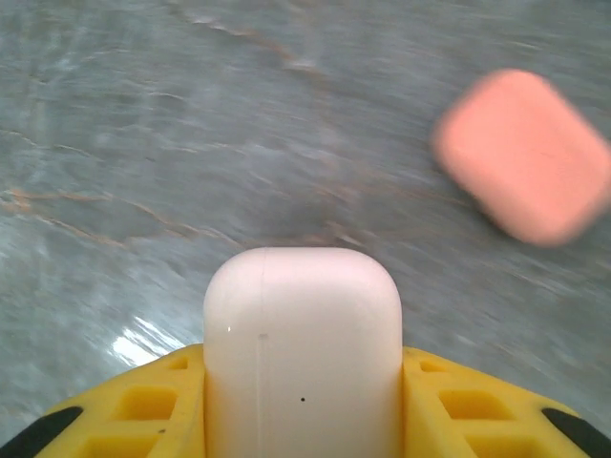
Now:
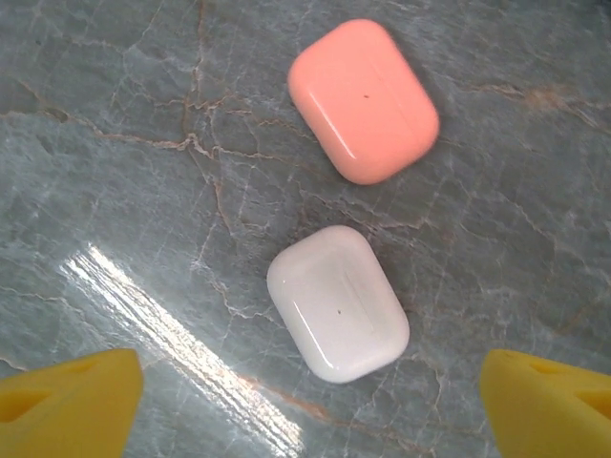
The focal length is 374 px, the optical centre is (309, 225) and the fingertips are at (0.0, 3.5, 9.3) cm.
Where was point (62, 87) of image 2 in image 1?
[183, 201]
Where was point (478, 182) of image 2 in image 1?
out of view
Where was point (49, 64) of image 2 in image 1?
[164, 179]
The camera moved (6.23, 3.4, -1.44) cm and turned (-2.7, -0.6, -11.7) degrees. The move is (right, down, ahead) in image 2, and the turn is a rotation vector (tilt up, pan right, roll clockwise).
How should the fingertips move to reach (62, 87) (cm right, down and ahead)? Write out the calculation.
Same point in image 1: (183, 201)
Lens distortion: small
With the camera's turn undone = (183, 201) rotated by (2.7, 0.6, 11.7) degrees = (196, 159)
Parallax in x = 196 - 62 = 134 px
Pixels from centre = 196 - 309 = -113 px
Depth = (focal length * move right - pixels from centre * move ahead) / parallax = (374 * 6.23 - (-113) * (-1.44)) / 134 = (2330.02 - 162.72) / 134 = 2167.3 / 134 = 16.2 cm
Right of the camera ~ -10.8 cm
Down from the camera ~ -6.1 cm
From the fingertips = (right, down, depth) - fingertips = (-10.8, -6.1, 16.2) - (0.0, 3.5, 9.3) = (-10.8, -9.6, 6.9) cm
Between the fingers? no
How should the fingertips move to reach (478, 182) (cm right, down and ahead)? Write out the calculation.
Same point in image 1: out of view, so can't triangulate
Depth ~ 16.0 cm
Right of the camera = (x - centre x) * depth / focal length = (478 - 309) * 16.0 / 374 = 7.2 cm
Down from the camera = (y - centre y) * depth / focal length = (182 - 225) * 16.0 / 374 = -1.8 cm
From the fingertips = (right, down, depth) - fingertips = (7.2, -1.8, 16.0) - (0.0, 3.5, 9.3) = (7.2, -5.3, 6.7) cm
Between the fingers? no
